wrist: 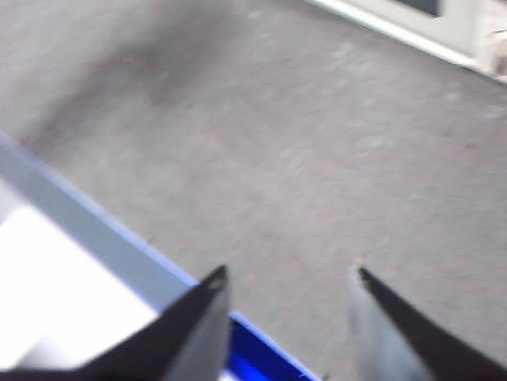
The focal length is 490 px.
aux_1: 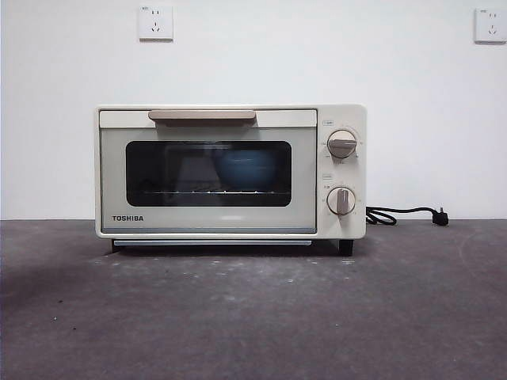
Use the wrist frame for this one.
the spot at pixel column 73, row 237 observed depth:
54 centimeters
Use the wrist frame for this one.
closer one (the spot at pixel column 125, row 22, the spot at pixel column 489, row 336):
The spot at pixel column 489, row 336
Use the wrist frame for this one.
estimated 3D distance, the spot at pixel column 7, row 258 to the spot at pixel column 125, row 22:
32 centimeters
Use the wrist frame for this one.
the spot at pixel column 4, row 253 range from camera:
55 centimeters
